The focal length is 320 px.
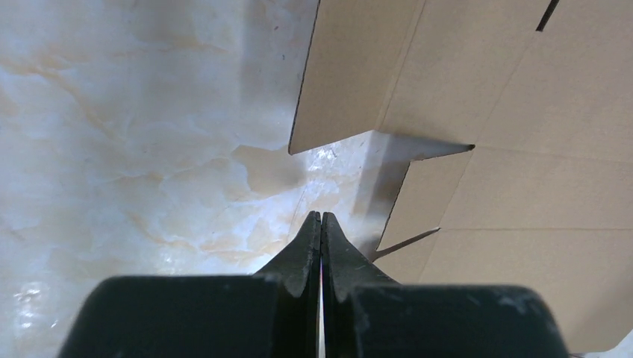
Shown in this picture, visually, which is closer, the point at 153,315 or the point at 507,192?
the point at 153,315

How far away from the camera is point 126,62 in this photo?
0.389 ft

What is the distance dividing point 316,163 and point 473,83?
3.50 inches

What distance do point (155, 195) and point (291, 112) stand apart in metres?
0.072

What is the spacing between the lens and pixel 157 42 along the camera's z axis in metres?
0.118

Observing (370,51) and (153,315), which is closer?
(153,315)

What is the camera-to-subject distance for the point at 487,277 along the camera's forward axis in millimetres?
248

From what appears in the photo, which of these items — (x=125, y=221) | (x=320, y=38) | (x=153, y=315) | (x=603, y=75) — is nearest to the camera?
(x=153, y=315)

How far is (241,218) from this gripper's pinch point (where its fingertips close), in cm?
4.3

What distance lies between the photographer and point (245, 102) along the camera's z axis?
138 mm

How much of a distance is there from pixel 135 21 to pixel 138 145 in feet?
0.156

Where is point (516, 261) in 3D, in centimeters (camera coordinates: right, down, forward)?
(15.0, 6.4, 24.7)

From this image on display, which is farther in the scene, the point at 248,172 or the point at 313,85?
the point at 248,172

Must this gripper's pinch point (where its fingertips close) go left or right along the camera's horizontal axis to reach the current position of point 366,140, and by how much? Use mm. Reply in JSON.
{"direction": "right", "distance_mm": 22}

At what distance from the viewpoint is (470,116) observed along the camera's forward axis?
0.171m

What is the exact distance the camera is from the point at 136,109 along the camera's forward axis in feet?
0.416

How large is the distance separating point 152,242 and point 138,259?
0.039 feet

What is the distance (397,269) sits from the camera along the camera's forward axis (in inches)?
8.37

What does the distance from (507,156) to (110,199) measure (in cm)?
21.2

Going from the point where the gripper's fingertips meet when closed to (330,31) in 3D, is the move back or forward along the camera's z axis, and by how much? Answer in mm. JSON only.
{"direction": "back", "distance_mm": 28}

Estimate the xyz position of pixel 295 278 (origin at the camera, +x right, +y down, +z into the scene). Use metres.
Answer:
(-0.006, 0.023, 0.076)

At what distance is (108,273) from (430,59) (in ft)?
0.612

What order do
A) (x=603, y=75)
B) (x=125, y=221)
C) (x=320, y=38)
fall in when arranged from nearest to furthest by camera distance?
(x=320, y=38), (x=125, y=221), (x=603, y=75)

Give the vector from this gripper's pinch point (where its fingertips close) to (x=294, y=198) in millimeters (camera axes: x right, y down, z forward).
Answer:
(-14, -9, 18)

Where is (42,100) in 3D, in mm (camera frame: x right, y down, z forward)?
(-102, -29, 117)

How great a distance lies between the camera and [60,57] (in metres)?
0.112

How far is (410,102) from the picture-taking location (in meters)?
0.157
